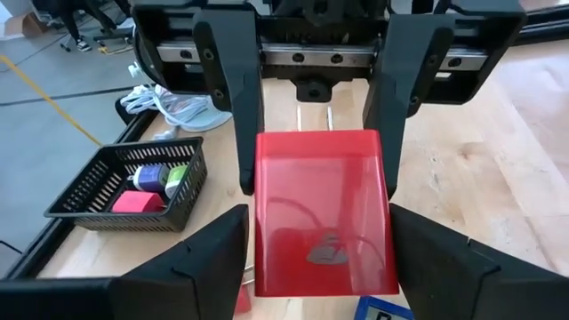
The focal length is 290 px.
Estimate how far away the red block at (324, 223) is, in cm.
9.8
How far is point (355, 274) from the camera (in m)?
0.09
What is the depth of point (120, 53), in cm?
372.0
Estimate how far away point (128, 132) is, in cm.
46.0
